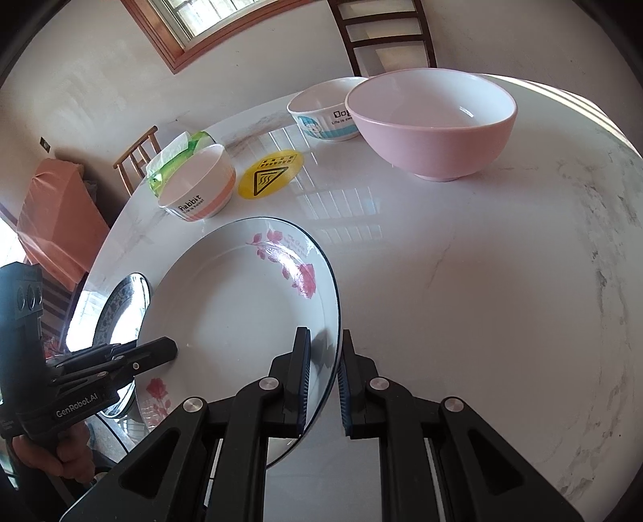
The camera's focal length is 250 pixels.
pixel 279,211 z-depth (millimetres) = 258
direct distance pixel 279,211–pixel 267,241 (millimetres) = 99
distance camera to pixel 337,242 (millimetres) = 209
straight-line distance pixel 435,344 to pixel 494,163 (millimetres) = 199
distant one of pixel 435,344, pixel 254,213 = pixel 254,213
depth at pixel 494,163 (millimetres) = 191
pixel 345,271 depth (from camera) (millimetres) = 193
real distance pixel 254,213 to pixel 337,242 (millimetres) = 117
